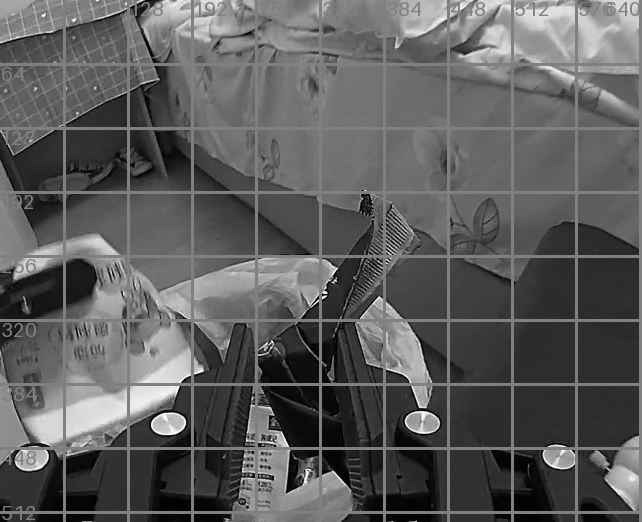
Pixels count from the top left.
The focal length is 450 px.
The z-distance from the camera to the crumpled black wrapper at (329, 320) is 12.6 centimeters.
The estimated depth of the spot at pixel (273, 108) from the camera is 92.5 centimeters.
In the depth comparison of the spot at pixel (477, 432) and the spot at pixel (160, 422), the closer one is the spot at pixel (160, 422).
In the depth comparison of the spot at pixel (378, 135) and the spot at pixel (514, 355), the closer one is the spot at pixel (514, 355).
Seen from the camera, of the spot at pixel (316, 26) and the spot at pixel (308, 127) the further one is the spot at pixel (308, 127).
